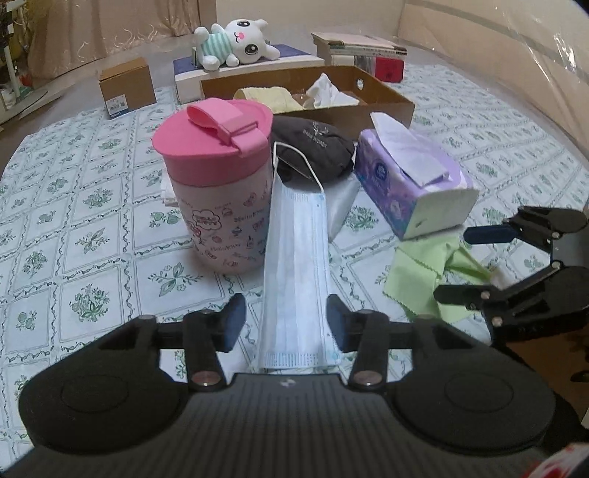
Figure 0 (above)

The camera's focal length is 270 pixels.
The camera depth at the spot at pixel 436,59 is 1043 millimeters.
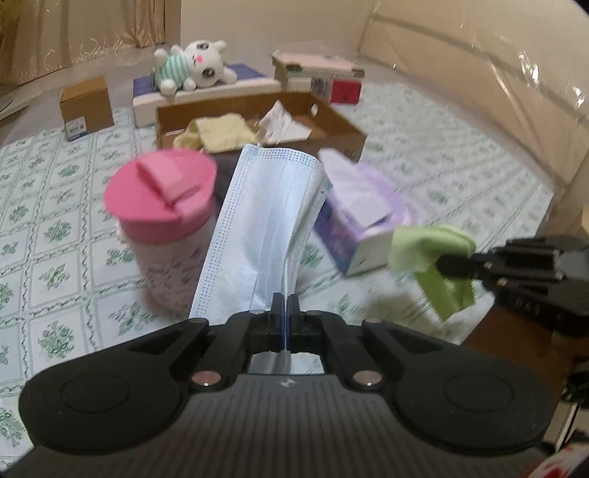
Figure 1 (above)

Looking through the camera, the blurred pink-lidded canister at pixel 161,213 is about 168 millimeters away.
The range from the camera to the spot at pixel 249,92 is 594 millimeters.
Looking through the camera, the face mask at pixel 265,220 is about 176 millimeters away.
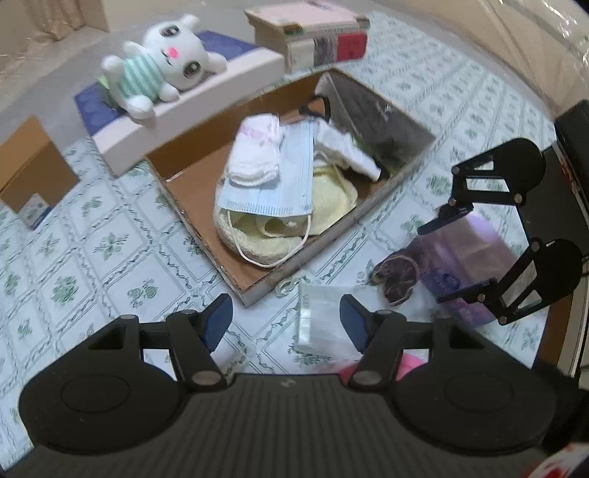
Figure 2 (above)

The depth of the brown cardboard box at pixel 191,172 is 360 millimeters.
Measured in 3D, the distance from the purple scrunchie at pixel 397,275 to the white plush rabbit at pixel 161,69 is 408 millimeters.
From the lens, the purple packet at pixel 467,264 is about 242 millimeters away.
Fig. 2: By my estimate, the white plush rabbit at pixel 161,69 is 315 millimeters from the camera.
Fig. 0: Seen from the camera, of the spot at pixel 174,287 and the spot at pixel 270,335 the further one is the spot at pixel 174,287.
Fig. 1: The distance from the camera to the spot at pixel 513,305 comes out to 138 millimeters.
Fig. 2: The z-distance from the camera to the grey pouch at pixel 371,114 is 333 millimeters.
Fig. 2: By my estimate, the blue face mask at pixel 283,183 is 288 millimeters from the camera.
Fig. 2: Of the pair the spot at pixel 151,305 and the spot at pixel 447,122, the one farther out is the spot at pixel 447,122.
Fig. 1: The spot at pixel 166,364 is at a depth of 61 millimeters.
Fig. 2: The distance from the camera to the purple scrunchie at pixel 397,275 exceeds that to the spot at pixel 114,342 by 190 millimeters.
